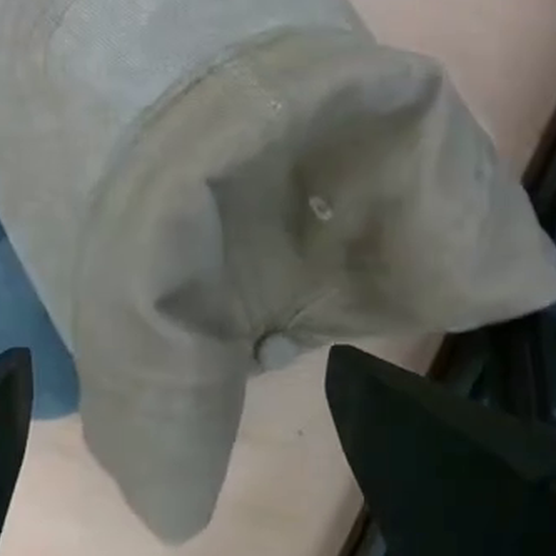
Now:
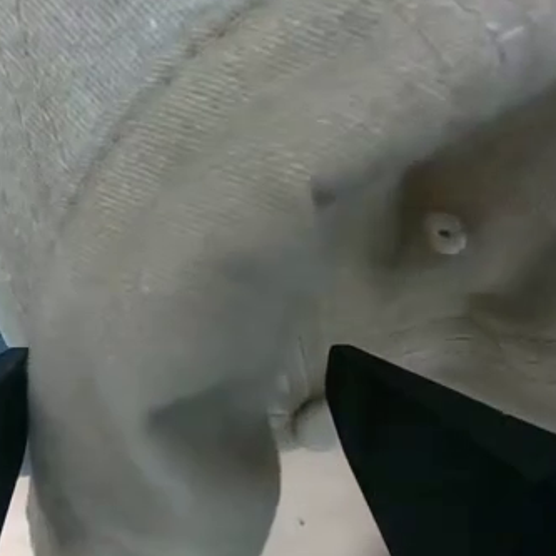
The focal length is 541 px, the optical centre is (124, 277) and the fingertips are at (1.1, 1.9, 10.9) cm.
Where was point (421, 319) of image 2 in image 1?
[326, 268]
